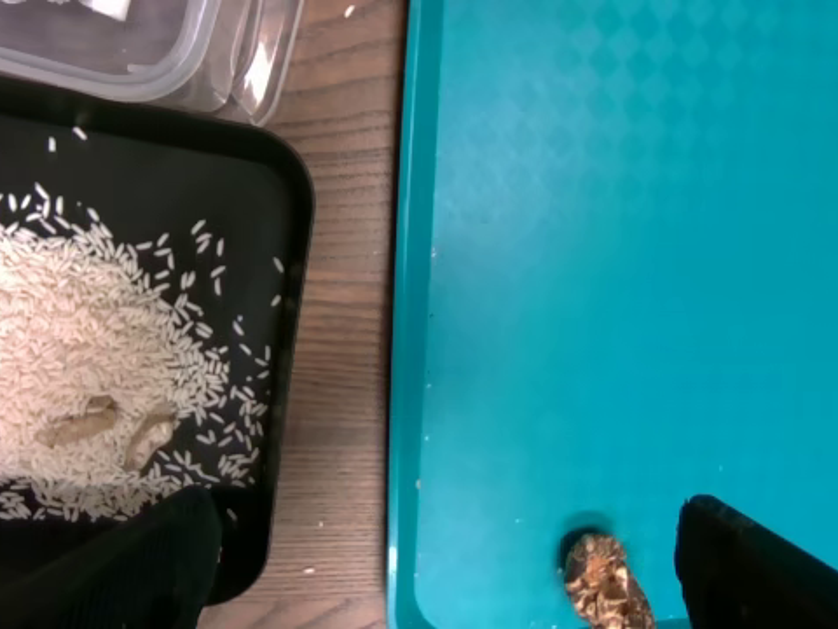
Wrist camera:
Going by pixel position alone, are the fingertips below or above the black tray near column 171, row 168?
Below
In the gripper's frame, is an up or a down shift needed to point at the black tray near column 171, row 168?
Up
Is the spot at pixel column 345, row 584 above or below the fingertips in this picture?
Below
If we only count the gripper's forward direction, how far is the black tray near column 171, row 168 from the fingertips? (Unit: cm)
15.8 centimeters
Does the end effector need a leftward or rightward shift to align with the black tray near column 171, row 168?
Left
